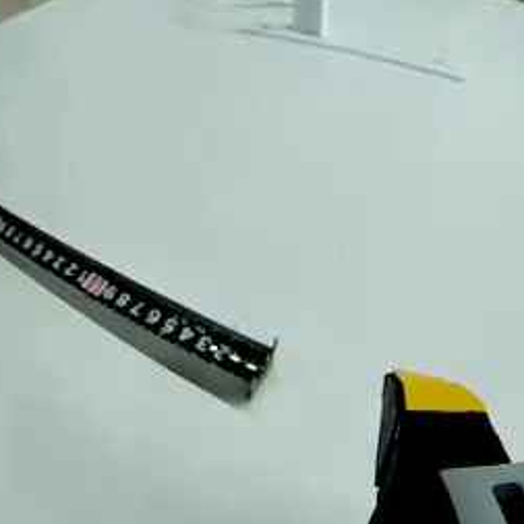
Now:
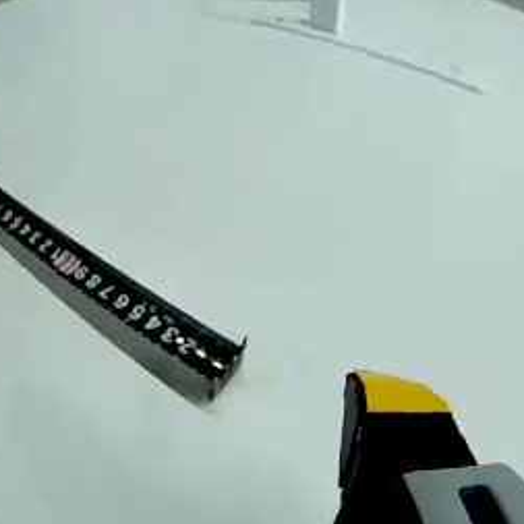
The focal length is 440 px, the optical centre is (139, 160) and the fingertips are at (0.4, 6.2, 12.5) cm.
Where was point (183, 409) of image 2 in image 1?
[220, 411]
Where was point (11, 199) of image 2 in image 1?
[30, 227]
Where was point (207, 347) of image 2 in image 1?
[240, 351]
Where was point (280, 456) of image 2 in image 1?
[317, 447]
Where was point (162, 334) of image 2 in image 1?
[196, 344]
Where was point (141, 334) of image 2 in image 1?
[177, 345]
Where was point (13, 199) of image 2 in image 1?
[32, 227]
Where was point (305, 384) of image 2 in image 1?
[334, 379]
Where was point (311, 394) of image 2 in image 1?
[337, 388]
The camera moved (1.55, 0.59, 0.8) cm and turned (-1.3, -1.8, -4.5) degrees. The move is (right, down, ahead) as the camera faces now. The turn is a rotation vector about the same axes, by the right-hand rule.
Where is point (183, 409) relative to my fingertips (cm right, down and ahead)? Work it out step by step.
In image 1: (220, 411)
Lens distortion: too large to triangulate
Depth by eye ≈ 16.3 cm
Right of the camera ≈ 1.8 cm
Down from the camera ≈ 10.4 cm
Offset = (right, down, depth) − fingertips = (1.8, 10.4, 16.3) − (0.4, 6.2, 12.5) = (1.4, 4.2, 3.8) cm
Between the fingers? no
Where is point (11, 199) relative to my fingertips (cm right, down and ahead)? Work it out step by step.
In image 1: (30, 227)
Lens distortion: small
With the camera's turn undone = (30, 227) rotated by (1.3, 1.8, 4.5) degrees = (40, 208)
Shift in x = 40 − 11 = 29 px
Pixels from centre = 40 − 139 = -99 px
Depth = (focal length × move right − pixels from centre × move ahead) ÷ shift = (440 × 1.55 − (-99) × 0.8) ÷ 29 = (682 − (-79.2)) ÷ 29 = 761.2 ÷ 29 = 26.2 cm
Right of the camera ≈ -7.9 cm
Down from the camera ≈ 2.4 cm
Offset = (right, down, depth) − fingertips = (-7.9, 2.4, 26.2) − (0.4, 6.2, 12.5) = (-8.3, -3.8, 13.7) cm
Between the fingers? no
